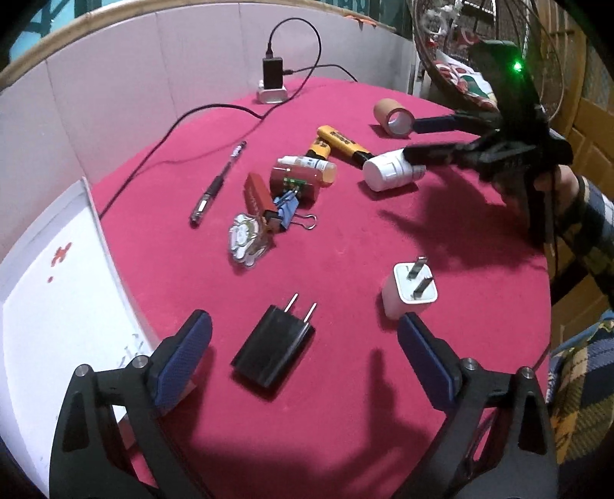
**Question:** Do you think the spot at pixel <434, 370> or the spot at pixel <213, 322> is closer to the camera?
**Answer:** the spot at pixel <434, 370>

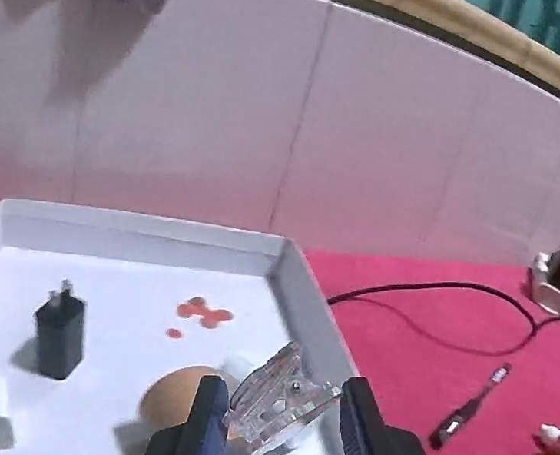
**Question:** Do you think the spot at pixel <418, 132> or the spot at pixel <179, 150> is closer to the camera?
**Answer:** the spot at pixel <179, 150>

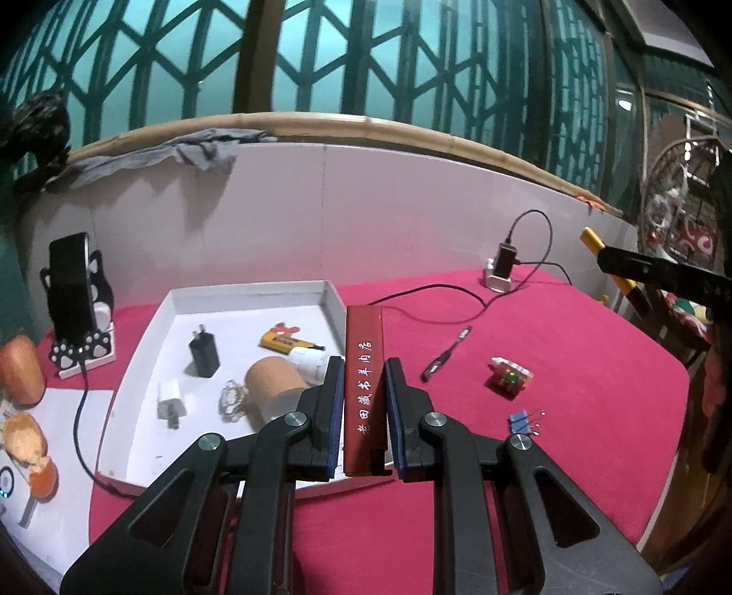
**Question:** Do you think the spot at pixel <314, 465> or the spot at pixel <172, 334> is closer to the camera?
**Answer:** the spot at pixel <314, 465>

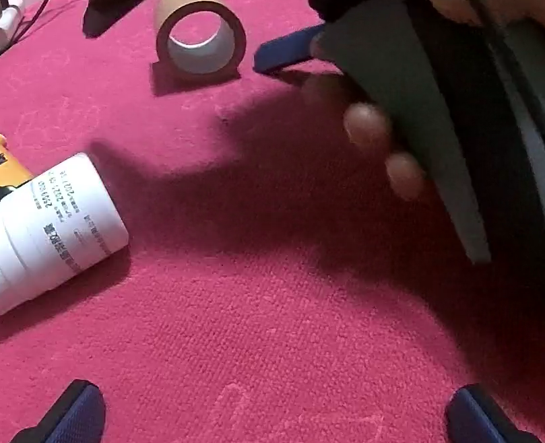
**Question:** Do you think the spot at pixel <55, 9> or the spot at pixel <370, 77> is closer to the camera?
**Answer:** the spot at pixel <370, 77>

